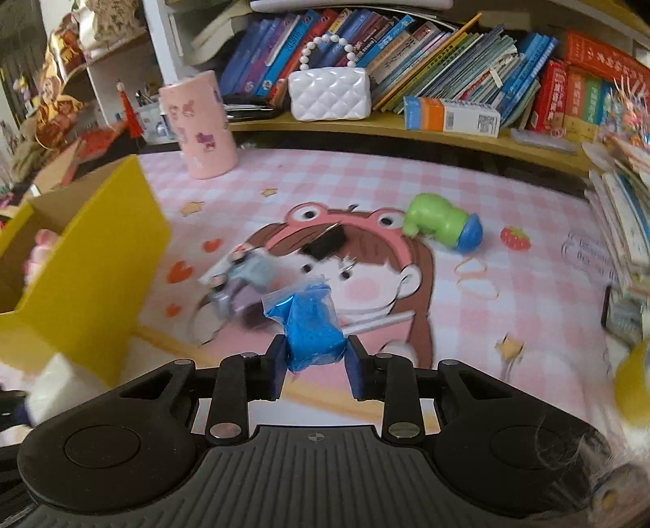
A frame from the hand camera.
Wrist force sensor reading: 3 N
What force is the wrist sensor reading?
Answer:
3 N
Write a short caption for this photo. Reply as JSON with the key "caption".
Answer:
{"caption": "A black robot gripper over a cluttered desk with a pink checked cartoon mat and a shelf of books behind"}
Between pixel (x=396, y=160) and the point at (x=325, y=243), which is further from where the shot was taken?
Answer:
pixel (x=396, y=160)
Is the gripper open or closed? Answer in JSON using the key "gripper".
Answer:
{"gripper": "open"}
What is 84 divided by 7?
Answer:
12
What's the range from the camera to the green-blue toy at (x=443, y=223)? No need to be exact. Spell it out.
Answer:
ten inches
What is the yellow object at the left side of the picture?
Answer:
an open yellow box
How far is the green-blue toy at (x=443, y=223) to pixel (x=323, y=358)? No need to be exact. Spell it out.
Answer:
seven inches
